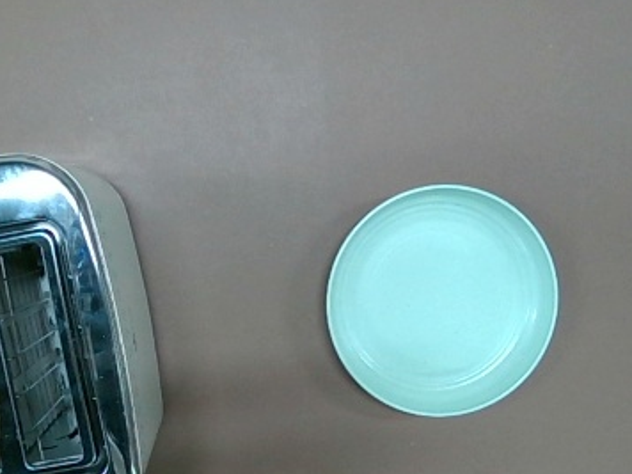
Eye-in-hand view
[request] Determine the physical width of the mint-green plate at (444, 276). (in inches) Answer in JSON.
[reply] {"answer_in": 7.8}
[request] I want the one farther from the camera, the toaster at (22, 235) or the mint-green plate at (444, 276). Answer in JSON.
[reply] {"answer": "mint-green plate"}
